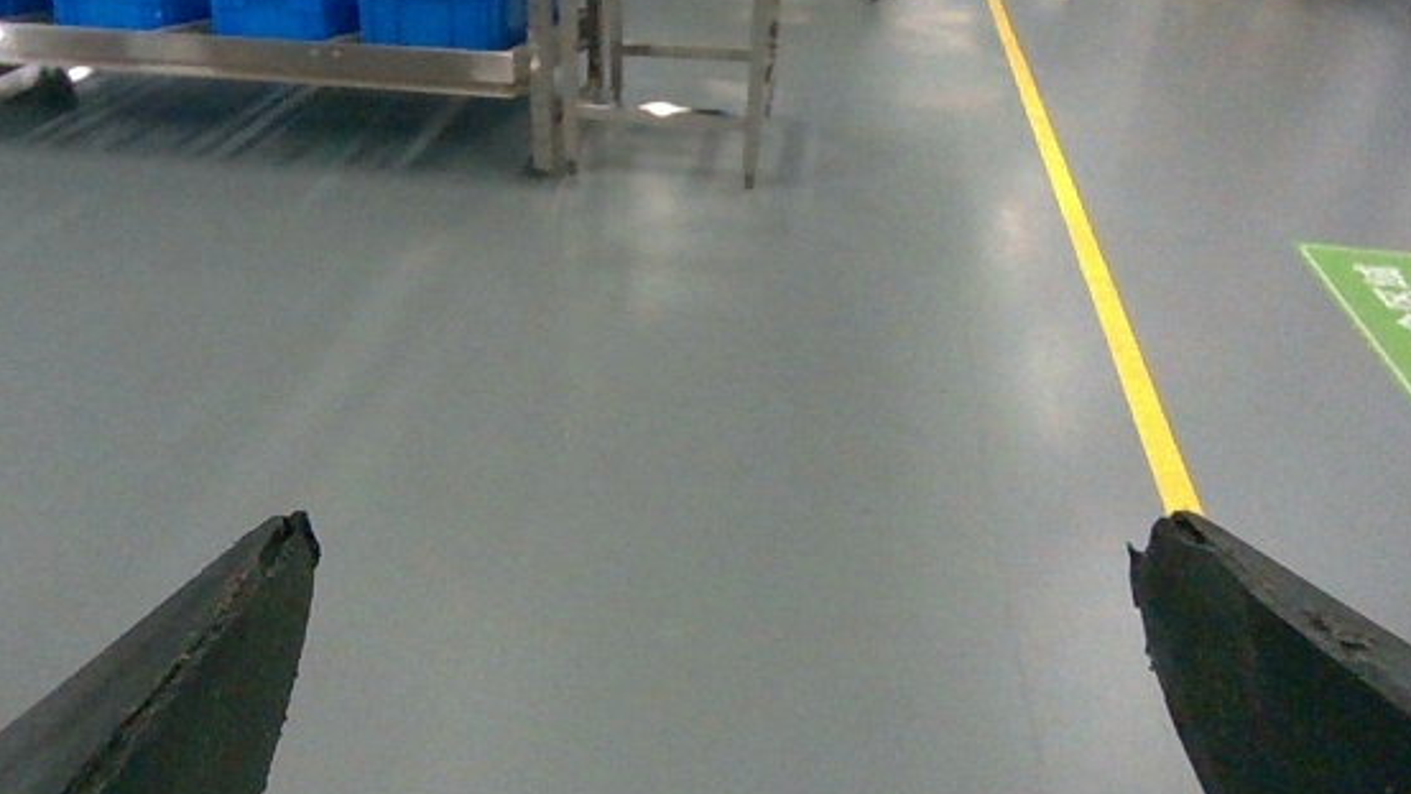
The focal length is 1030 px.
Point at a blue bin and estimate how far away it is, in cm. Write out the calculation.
Position in the image: (460, 3)
Endpoints: (361, 5), (524, 5)
Size in the image = 524 − 361 = 163 px
Physical size ≈ 38.5 cm
Depth = focal length × physical size ÷ size in the image = 1030 × 38.5 ÷ 163 = 243.3 cm
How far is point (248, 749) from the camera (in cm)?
8.6
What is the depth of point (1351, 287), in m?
2.187
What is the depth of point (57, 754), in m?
0.067
